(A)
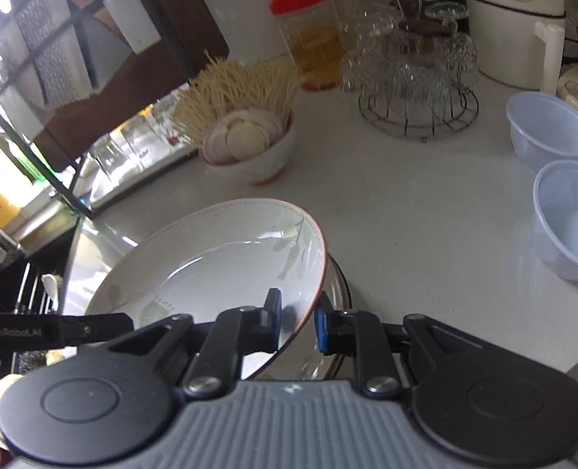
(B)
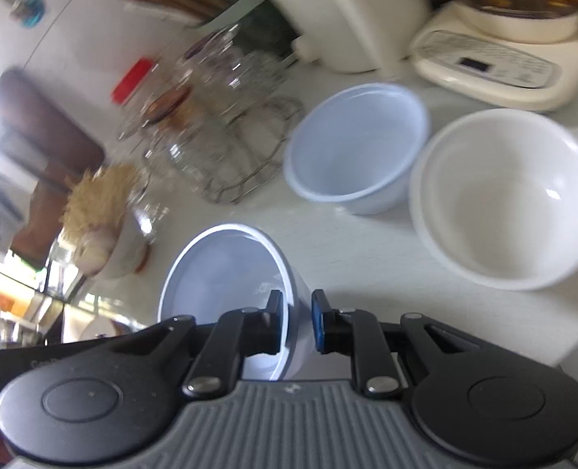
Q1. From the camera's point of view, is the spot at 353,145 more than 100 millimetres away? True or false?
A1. true

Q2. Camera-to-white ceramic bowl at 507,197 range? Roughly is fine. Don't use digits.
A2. one hundred seventy-two millimetres

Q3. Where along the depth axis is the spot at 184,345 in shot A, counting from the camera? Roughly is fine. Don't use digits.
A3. seventy-nine millimetres

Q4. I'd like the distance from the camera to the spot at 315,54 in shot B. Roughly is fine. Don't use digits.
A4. three hundred forty-two millimetres

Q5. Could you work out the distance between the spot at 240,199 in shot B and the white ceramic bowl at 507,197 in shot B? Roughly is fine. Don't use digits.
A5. two hundred sixty-eight millimetres

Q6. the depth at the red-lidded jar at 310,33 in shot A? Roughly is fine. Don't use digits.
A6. three hundred ninety-five millimetres

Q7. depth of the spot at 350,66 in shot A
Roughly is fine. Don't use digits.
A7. three hundred six millimetres

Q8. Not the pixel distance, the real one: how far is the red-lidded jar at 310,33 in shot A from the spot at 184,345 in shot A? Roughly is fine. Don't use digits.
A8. four hundred seventy-one millimetres

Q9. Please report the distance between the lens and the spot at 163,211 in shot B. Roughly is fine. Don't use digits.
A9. four hundred forty-two millimetres

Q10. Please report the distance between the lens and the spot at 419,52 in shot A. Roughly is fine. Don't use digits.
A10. two hundred fifty-two millimetres

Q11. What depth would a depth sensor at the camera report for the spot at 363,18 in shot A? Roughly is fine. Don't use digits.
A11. two hundred seventy-nine millimetres

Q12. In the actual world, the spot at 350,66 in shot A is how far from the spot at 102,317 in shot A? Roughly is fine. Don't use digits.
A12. three hundred forty-six millimetres

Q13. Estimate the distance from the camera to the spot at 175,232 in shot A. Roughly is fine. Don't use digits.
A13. two hundred twenty-two millimetres

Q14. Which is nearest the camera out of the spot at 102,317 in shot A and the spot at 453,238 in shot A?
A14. the spot at 102,317 in shot A

